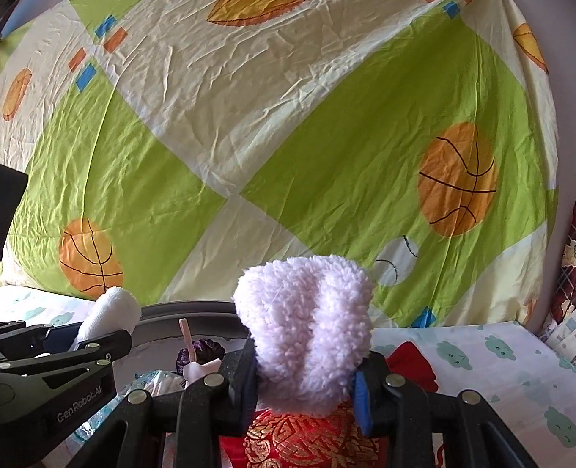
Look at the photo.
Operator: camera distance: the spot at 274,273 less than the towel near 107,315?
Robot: yes
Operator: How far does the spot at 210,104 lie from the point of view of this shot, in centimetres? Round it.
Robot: approx. 27 cm
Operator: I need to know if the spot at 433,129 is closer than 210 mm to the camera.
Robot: no
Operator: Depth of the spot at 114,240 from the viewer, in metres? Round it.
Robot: approx. 0.31 m
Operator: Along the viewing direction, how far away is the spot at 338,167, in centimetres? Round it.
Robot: approx. 31 cm
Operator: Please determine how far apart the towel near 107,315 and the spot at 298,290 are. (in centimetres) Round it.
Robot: approx. 15 cm
